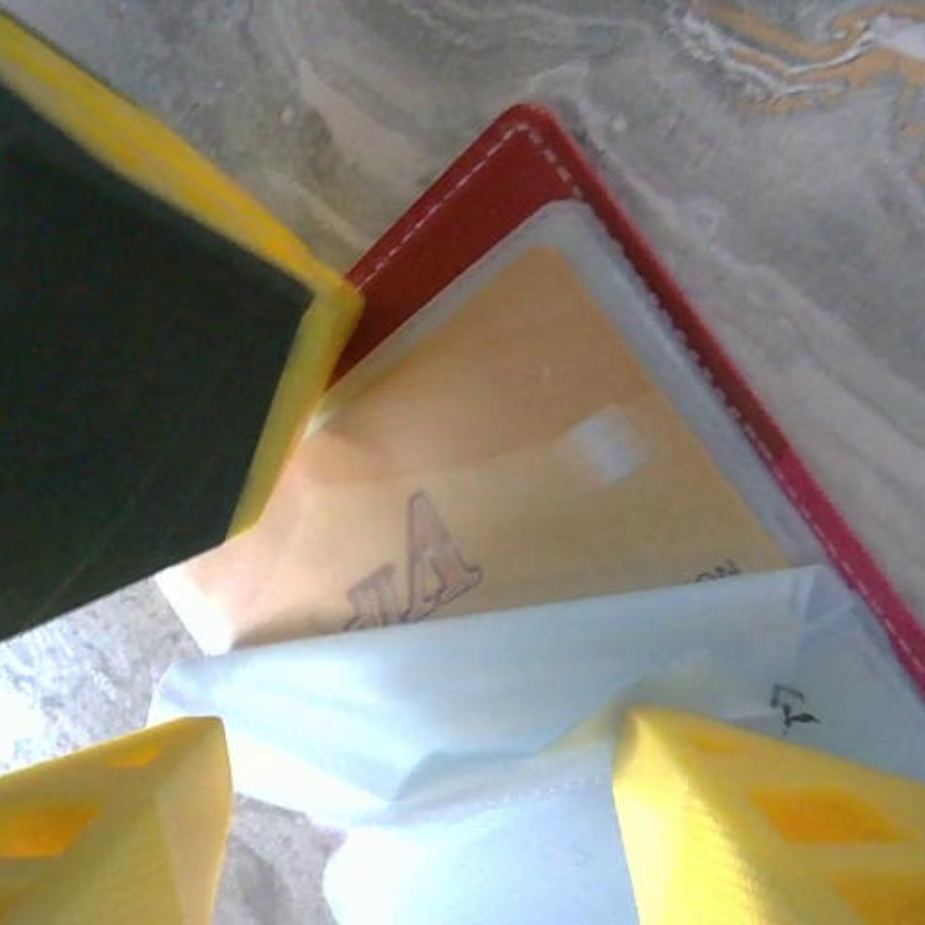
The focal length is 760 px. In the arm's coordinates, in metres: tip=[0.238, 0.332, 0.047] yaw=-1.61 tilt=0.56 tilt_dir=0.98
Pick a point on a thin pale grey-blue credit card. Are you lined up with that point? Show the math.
Thin pale grey-blue credit card: at (565, 656)
Where the gripper would land: (493, 673)
Gap right in the picture ≈ 0.011 m
Gap up in the picture ≈ 0.005 m
Picture right, in the arm's axes = (cos(yaw), sin(yaw)) = (cos(-1.61), sin(-1.61)) = (-0.039, -0.999)
Picture up, in the arm's axes = (-sin(yaw), cos(yaw)) = (0.999, -0.039)
Move = gap right × picture right + gap up × picture up = 0.011 × (-0.039, -0.999) + 0.005 × (0.999, -0.039) = (0.005, -0.011) m
New position = tip + move = (0.238, 0.332) + (0.005, -0.011) = (0.243, 0.321) m
Length of the move = √(0.005² + (-0.011)²) = 0.012 m
Lined up (within 0.02 m)? 0.012 < 0.02, so yes
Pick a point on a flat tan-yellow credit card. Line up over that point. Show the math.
Flat tan-yellow credit card: at (507, 444)
Where the gripper would land: (493, 673)
Gap right in the picture ≈ 0.002 m
Gap up in the picture ≈ 0.035 m
Picture right, in the arm's axes = (cos(yaw), sin(yaw)) = (cos(-1.61), sin(-1.61)) = (-0.039, -0.999)
Picture up, in the arm's axes = (-sin(yaw), cos(yaw)) = (0.999, -0.039)
Move = gap right × picture right + gap up × picture up = 0.002 × (-0.039, -0.999) + 0.035 × (0.999, -0.039) = (0.035, -0.003) m
New position = tip + move = (0.238, 0.332) + (0.035, -0.003) = (0.273, 0.329) m
Length of the move = √(0.035² + (-0.003)²) = 0.035 m
Lined up before the move (within 0.02 m)? 0.035 ≥ 0.02, so no
